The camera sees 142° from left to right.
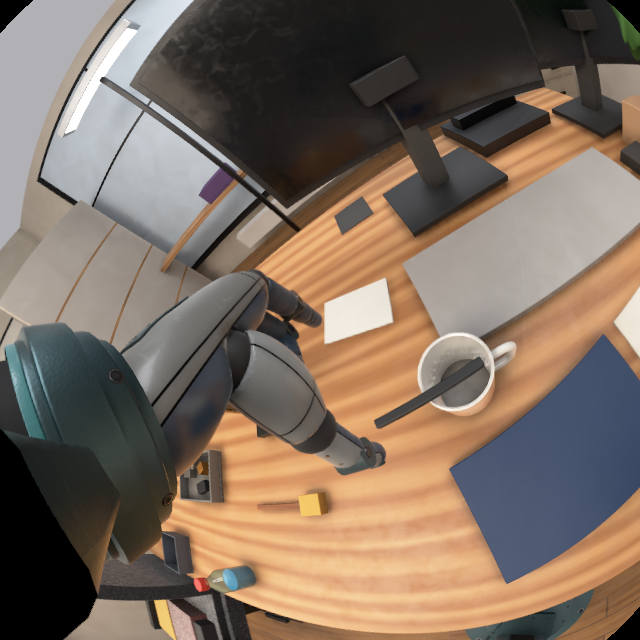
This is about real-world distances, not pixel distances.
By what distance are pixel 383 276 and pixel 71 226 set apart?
249.4 centimetres

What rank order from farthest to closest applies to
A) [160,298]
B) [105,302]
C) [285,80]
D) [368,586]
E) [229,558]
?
[160,298] → [105,302] → [229,558] → [285,80] → [368,586]

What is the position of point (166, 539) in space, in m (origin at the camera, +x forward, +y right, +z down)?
(0.532, -0.512, 0.732)

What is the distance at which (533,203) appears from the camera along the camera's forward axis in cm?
31.6

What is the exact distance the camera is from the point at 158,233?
2.289 meters

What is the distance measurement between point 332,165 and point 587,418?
0.585 meters

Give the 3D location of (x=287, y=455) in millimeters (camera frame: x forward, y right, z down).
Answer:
(459, -64, 266)

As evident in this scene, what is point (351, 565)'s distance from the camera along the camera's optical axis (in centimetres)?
28.0

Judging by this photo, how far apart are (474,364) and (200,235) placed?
279.3 centimetres

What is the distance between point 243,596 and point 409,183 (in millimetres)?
1064

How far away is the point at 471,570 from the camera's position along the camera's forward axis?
18.2 centimetres

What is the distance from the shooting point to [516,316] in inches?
11.49

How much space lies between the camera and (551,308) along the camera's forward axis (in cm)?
26.8

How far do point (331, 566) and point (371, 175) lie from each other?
2.453 metres

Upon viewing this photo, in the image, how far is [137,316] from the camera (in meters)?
1.706

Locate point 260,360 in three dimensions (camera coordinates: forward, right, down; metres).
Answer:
(0.081, -0.019, 0.013)

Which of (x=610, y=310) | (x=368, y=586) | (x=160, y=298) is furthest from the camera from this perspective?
(x=160, y=298)

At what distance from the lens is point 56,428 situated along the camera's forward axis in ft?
0.077

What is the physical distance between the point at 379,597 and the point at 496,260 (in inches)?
22.21

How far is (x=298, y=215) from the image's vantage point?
8.219 ft

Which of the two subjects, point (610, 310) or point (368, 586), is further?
point (368, 586)

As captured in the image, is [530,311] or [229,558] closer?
[530,311]

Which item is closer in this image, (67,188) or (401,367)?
(401,367)
